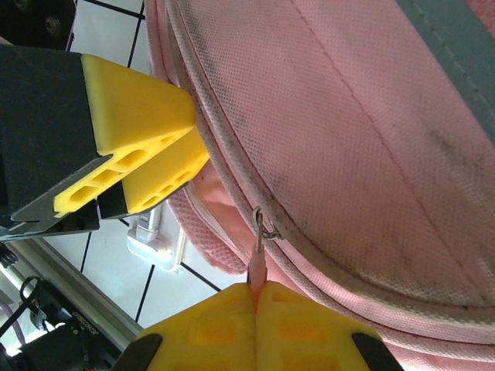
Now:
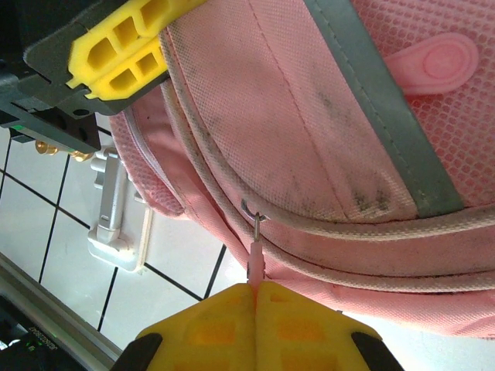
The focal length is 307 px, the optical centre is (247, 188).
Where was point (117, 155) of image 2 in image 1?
hidden
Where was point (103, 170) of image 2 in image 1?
hidden
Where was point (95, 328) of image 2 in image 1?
[132, 317]
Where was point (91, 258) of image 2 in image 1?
[130, 254]
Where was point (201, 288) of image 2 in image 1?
hidden
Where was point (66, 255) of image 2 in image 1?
[106, 249]
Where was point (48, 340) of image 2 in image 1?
[90, 325]
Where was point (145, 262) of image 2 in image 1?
[182, 261]
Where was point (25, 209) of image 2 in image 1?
hidden
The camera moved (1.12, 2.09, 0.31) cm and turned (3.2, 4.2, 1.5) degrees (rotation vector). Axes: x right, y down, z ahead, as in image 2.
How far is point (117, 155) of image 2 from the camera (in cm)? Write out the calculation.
In image 1: hidden, so can't triangulate
Estimated depth ~ 25.8 cm
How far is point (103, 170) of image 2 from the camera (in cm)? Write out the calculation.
In image 1: hidden, so can't triangulate
Estimated depth ~ 27.4 cm
